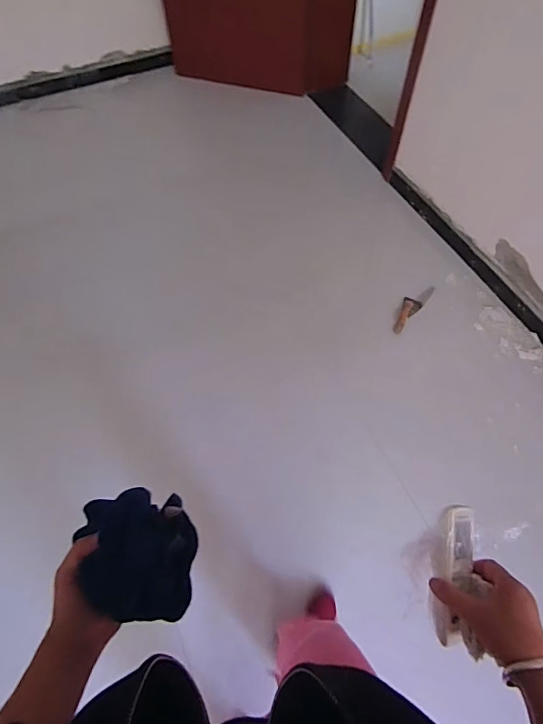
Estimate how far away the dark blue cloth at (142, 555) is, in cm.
46.8
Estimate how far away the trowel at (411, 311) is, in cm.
184.7
